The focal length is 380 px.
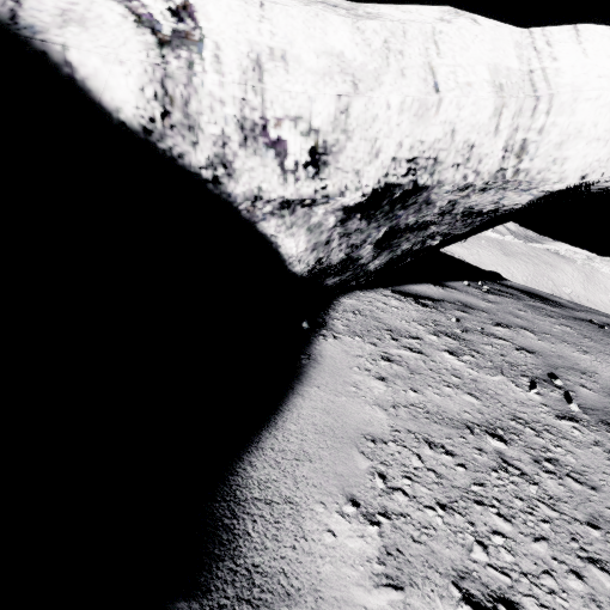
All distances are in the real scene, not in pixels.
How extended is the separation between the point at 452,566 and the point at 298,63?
2.30 meters

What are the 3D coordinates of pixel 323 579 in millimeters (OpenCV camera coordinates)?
(57, 741, 1077)

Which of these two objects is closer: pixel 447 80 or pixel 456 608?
pixel 456 608

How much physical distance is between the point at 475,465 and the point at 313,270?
1.75 metres

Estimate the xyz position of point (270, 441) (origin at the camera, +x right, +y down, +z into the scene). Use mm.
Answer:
(-127, 543, 1577)

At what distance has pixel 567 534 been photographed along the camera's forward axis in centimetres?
130

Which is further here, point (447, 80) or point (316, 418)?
point (447, 80)

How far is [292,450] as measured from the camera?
1.54m

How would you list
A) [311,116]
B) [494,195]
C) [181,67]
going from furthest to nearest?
[494,195], [311,116], [181,67]

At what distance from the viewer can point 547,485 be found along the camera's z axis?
1.51m

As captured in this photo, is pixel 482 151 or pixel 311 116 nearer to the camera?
pixel 311 116

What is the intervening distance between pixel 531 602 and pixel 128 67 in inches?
97.4

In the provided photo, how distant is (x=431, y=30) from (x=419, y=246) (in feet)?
5.25

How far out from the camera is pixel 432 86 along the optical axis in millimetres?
2068

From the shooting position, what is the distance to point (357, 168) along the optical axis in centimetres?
223

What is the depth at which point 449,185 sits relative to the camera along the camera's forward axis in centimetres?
247

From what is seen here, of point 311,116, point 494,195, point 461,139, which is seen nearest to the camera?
point 311,116

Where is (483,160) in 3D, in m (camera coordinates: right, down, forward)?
(1.16, -0.93, 2.34)

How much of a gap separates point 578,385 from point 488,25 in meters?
2.41

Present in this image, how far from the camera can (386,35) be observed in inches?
84.7

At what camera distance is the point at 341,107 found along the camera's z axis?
201 centimetres

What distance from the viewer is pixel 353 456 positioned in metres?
1.53

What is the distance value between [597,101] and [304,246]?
6.52 feet
